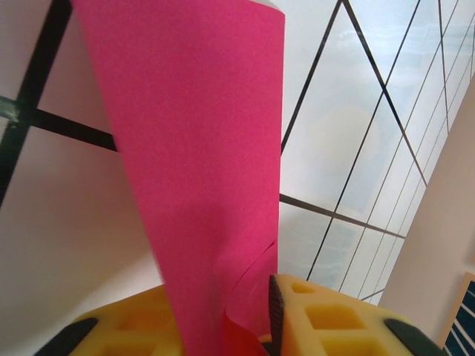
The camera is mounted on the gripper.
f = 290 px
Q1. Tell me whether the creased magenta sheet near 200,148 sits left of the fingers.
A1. yes

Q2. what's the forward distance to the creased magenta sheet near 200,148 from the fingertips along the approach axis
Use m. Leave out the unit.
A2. 0.016

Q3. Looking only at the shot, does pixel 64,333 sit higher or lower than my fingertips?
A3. lower

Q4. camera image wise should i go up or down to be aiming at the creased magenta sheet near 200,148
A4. up

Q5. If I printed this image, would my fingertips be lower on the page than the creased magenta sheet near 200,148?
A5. yes

